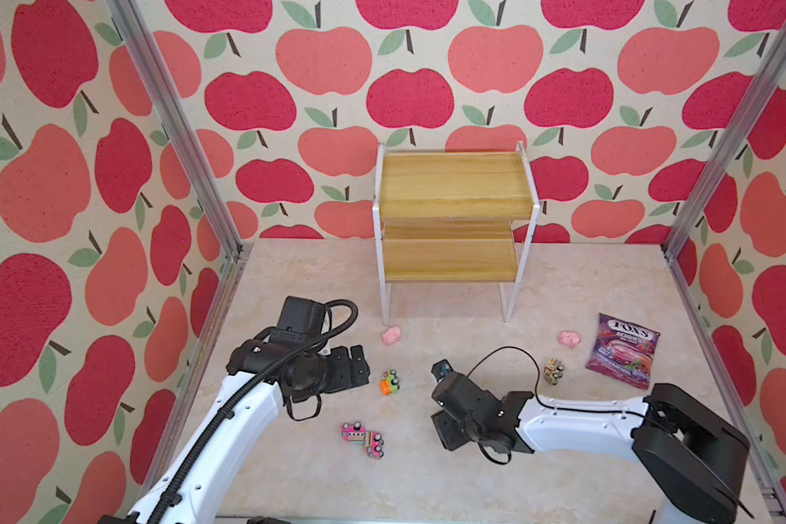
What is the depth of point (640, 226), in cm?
122.6
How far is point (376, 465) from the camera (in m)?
0.87
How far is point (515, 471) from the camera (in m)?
0.87
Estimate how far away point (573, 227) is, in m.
1.24
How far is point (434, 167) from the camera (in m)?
0.91
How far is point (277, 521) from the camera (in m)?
0.69
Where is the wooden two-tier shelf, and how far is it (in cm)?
(442, 217), 81.9 cm
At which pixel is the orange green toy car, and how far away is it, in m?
(389, 384), 0.952 m
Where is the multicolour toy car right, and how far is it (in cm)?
(553, 369), 97.0 cm
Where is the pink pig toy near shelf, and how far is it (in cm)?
(391, 337), 102.9 cm
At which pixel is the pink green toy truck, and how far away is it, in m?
(374, 441), 0.874 m
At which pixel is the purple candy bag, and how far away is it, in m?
(622, 350), 0.998 m
